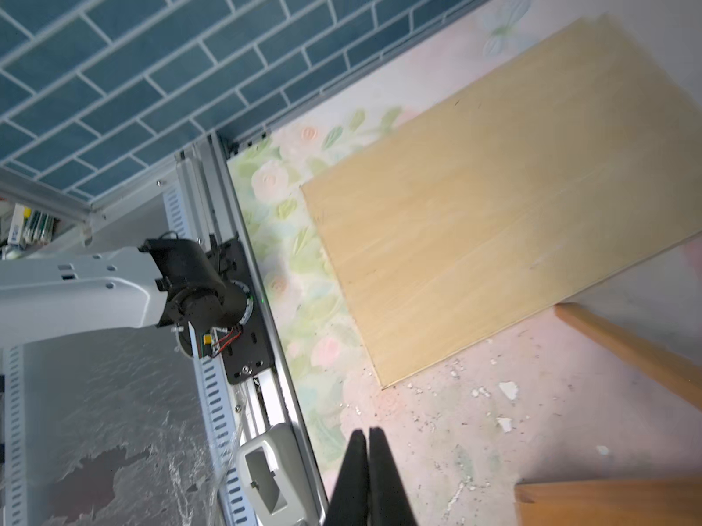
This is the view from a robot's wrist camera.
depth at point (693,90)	37 centimetres
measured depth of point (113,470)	42 centimetres
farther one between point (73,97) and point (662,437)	Point (73,97)
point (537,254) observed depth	36 centimetres
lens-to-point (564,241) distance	35 centimetres
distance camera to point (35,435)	47 centimetres
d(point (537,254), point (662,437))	21 centimetres
